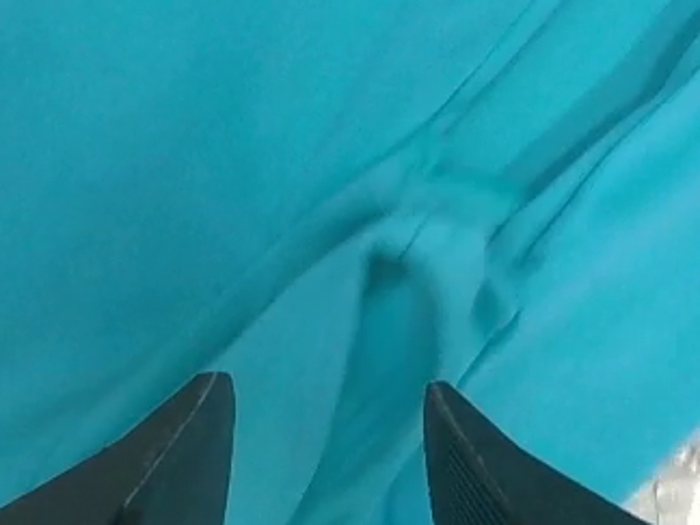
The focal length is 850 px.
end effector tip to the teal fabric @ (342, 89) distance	3.3 in
